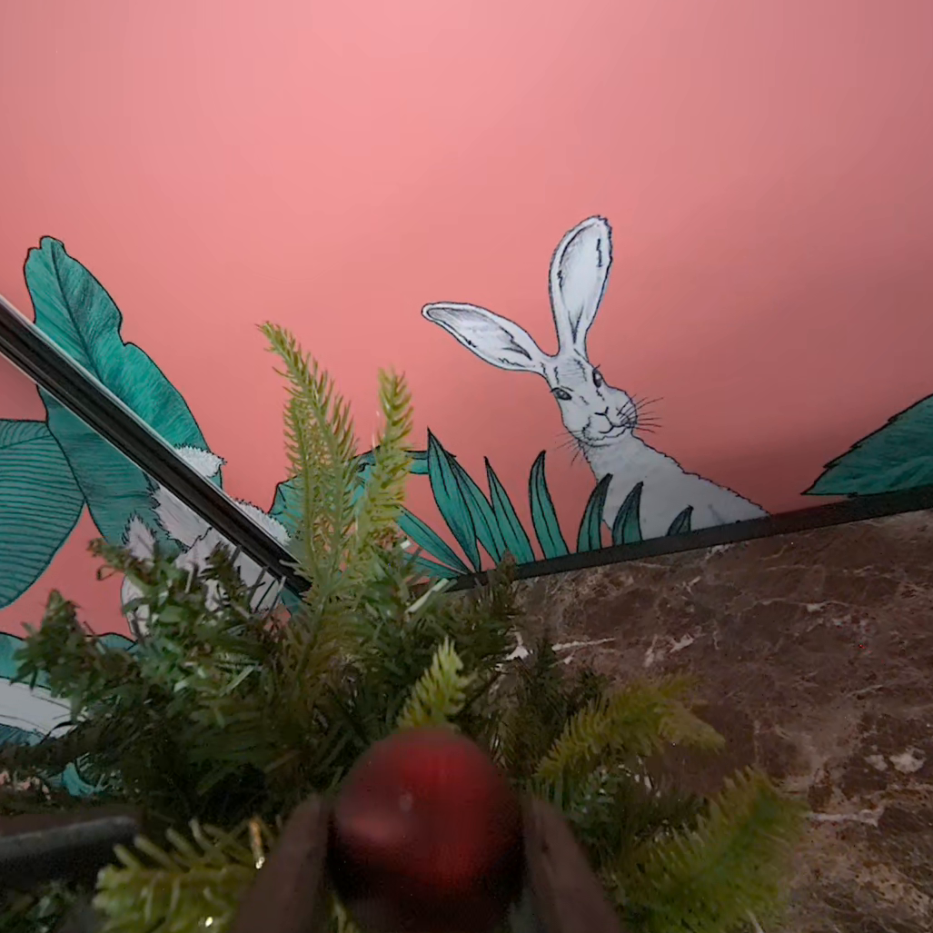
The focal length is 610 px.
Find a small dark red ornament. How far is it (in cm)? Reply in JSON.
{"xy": [425, 857], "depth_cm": 7.6}
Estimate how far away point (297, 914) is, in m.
0.068
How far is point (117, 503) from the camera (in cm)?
75.0
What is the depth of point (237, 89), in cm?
42.9
